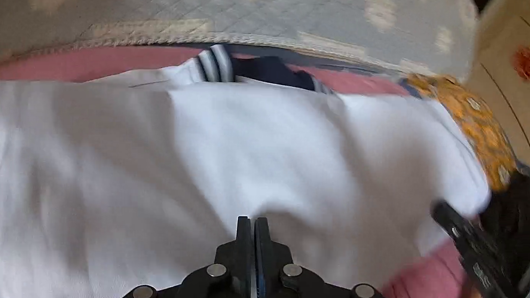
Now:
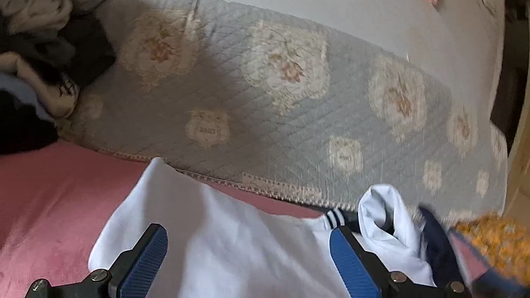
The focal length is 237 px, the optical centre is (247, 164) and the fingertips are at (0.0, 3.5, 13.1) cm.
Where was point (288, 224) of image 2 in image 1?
[120, 90]
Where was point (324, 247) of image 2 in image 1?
[183, 116]
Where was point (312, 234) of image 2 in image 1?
[168, 96]
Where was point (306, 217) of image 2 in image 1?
[169, 66]
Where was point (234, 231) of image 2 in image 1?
[1, 147]
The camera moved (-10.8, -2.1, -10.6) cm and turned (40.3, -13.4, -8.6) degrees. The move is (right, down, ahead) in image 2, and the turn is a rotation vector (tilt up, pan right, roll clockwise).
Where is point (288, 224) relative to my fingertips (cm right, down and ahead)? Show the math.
Match in image 1: (120, 90)
Lens distortion: too large to triangulate
Depth ≈ 27.1 cm
Right of the camera ≈ 4.8 cm
Down from the camera ≈ 7.2 cm
From the fingertips = (right, down, depth) - fingertips = (4.8, 7.2, 27.1) - (0.0, 3.5, 13.1) = (4.8, 3.7, 14.0) cm
Between the fingers? no
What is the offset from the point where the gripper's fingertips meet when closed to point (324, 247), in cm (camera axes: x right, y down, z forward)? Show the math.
Match in image 1: (183, 116)
Lens distortion: too large to triangulate
Depth ≈ 26.7 cm
Right of the camera ≈ 9.4 cm
Down from the camera ≈ 10.2 cm
From the fingertips = (right, down, depth) - fingertips = (9.4, 10.2, 26.7) - (0.0, 3.5, 13.1) = (9.4, 6.7, 13.6) cm
Between the fingers? no
